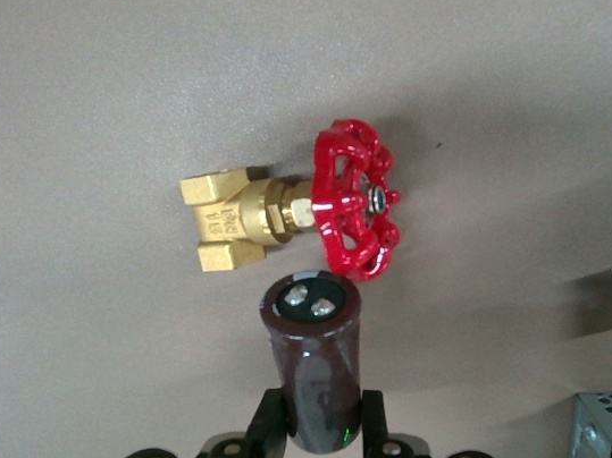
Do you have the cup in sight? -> No.
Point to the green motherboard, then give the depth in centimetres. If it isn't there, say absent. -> absent
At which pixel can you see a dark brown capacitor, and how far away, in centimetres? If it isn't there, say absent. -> [315, 362], 12.7 centimeters
